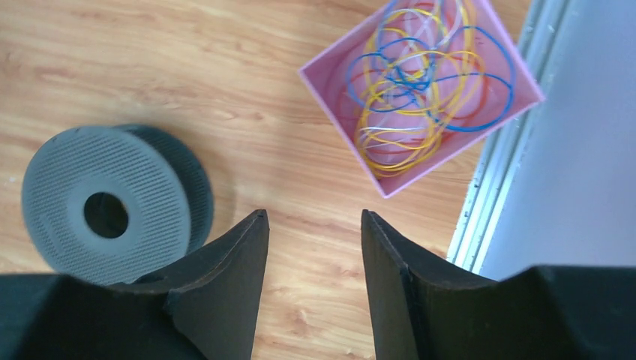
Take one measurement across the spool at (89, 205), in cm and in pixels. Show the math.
Physical span ~ 20.9 cm
Endpoints: (23, 208), (212, 201)
Apparent span = sqrt((212 - 23)**2 + (208 - 201)**2) = 189 px
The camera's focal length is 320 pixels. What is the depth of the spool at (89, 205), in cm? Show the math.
Distance from the camera = focal length * physical span / apparent span = 320 * 20.9 / 189 = 35.4 cm
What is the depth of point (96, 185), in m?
0.350
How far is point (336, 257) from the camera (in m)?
0.412
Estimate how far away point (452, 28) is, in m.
0.313
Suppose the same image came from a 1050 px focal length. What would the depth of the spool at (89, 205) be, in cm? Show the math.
Distance from the camera = focal length * physical span / apparent span = 1050 * 20.9 / 189 = 116.1 cm
